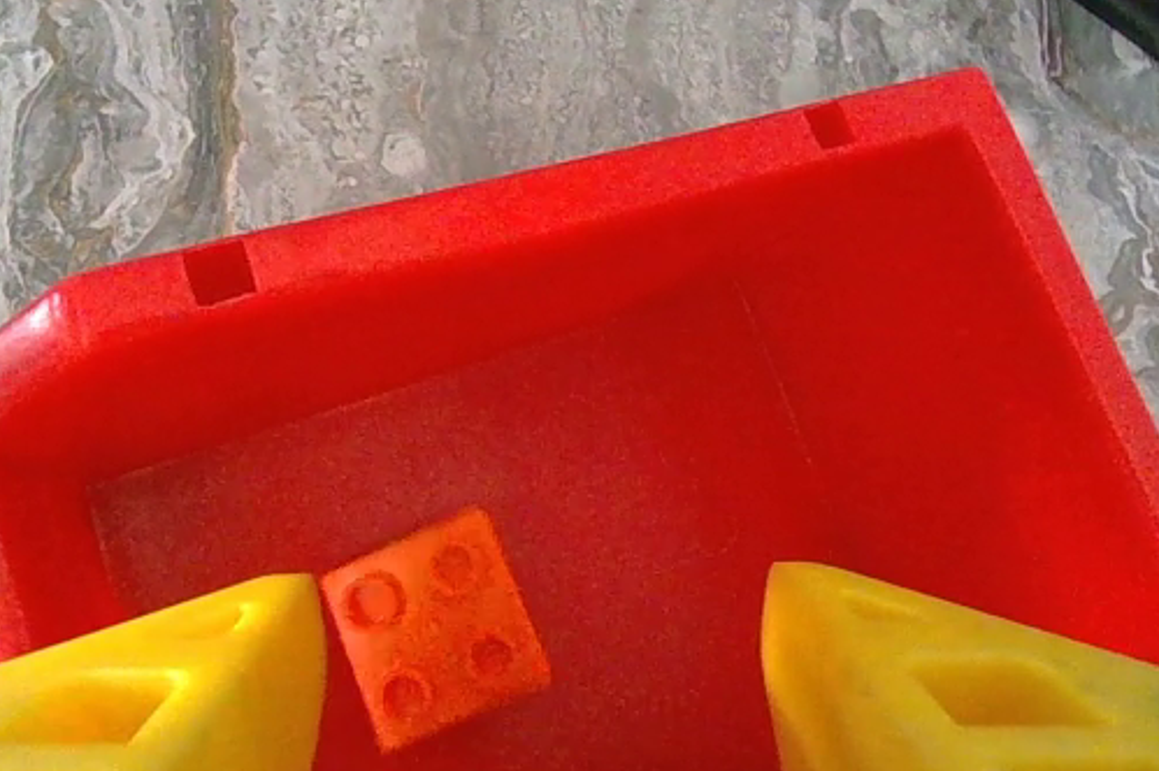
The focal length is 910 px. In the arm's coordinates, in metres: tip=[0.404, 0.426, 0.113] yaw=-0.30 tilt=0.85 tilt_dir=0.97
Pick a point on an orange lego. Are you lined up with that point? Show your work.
Orange lego: at (430, 618)
Spot straight below the gripper: (414, 617)
Offset right in the image: about 0.002 m
Offset up in the image: about 0.000 m
Image right, in the arm's axes = (cos(yaw), sin(yaw)) = (cos(-0.30), sin(-0.30)) = (0.955, -0.296)
Image up, in the arm's axes = (-sin(yaw), cos(yaw)) = (0.296, 0.955)
Move = offset right * image right + offset up * image up = 0.002 * (0.955, -0.296) + 0.000 * (0.296, 0.955) = (0.002, -0.001) m
New position = tip + move = (0.404, 0.426) + (0.002, -0.001) = (0.406, 0.425) m
Length of the move = sqrt(0.002^2 + (-0.001)^2) = 0.002 m
Lined up (within 0.02 m)? 0.002 < 0.02, so yes
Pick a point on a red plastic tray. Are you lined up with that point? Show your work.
Red plastic tray: at (700, 358)
Spot straight below the gripper: (414, 617)
Offset right in the image: about 0.064 m
Offset up in the image: about 0.052 m
Image right, in the arm's axes = (cos(yaw), sin(yaw)) = (cos(-0.30), sin(-0.30)) = (0.955, -0.296)
Image up, in the arm's axes = (-sin(yaw), cos(yaw)) = (0.296, 0.955)
Move = offset right * image right + offset up * image up = 0.064 * (0.955, -0.296) + 0.052 * (0.296, 0.955) = (0.077, 0.031) m
New position = tip + move = (0.404, 0.426) + (0.077, 0.031) = (0.481, 0.457) m
Length of the move = sqrt(0.077^2 + 0.031^2) = 0.083 m
Lined up (within 0.02 m)? 0.083 >= 0.02, so no
